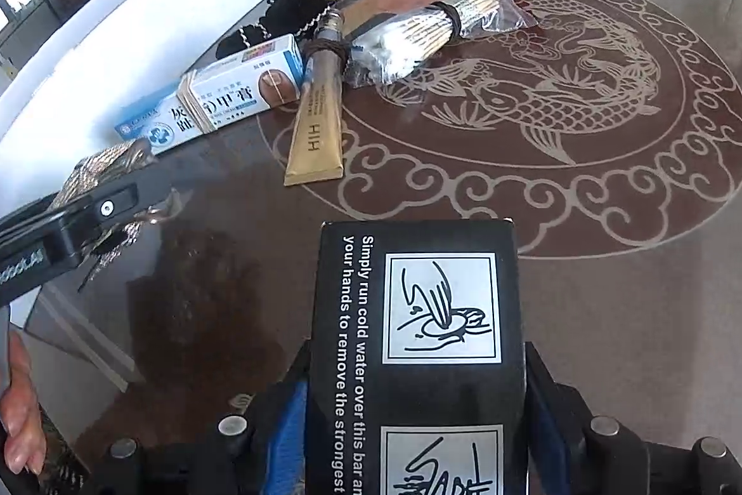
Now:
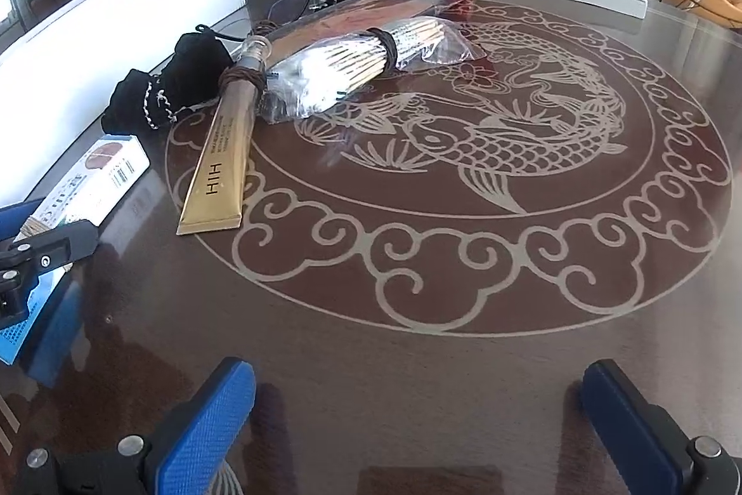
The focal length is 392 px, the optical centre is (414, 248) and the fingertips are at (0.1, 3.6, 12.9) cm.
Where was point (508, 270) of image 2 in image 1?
[563, 209]
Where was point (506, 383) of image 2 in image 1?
[561, 296]
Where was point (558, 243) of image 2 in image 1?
[601, 189]
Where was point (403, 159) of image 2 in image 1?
[474, 118]
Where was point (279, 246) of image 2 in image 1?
[379, 191]
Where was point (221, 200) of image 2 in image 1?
[323, 155]
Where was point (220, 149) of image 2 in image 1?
[317, 112]
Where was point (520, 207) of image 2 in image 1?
[571, 159]
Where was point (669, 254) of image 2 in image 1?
[691, 201]
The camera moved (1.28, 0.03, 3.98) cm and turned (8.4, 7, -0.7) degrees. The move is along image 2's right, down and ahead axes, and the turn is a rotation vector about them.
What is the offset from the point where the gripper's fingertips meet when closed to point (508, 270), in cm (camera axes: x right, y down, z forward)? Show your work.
Match in image 1: (563, 209)
Lens distortion: small
Corrected for the turn = (563, 209) rotated by (-8.4, -7, 0.7) degrees = (510, 269)
Shift in x = 510 - 508 = 2 px, too small to triangulate
Depth ≈ 13.6 cm
Right of the camera = (x - centre x) · depth / focal length = (508 - 414) · 13.6 / 392 = 3.3 cm
Down from the camera = (y - centre y) · depth / focal length = (270 - 248) · 13.6 / 392 = 0.8 cm
Offset = (right, down, depth) - fingertips = (3.3, 0.8, 13.6) - (0.1, 3.6, 12.9) = (3.2, -2.8, 0.7) cm
Between the fingers? no
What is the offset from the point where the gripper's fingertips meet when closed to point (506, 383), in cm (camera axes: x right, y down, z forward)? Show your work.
Match in image 1: (561, 296)
Lens distortion: too large to triangulate
Depth ≈ 11.2 cm
Right of the camera ≈ 2.8 cm
Down from the camera ≈ 4.1 cm
Offset = (right, down, depth) - fingertips = (2.8, 4.1, 11.2) - (0.1, 3.6, 12.9) = (2.7, 0.5, -1.7) cm
Between the fingers? maybe
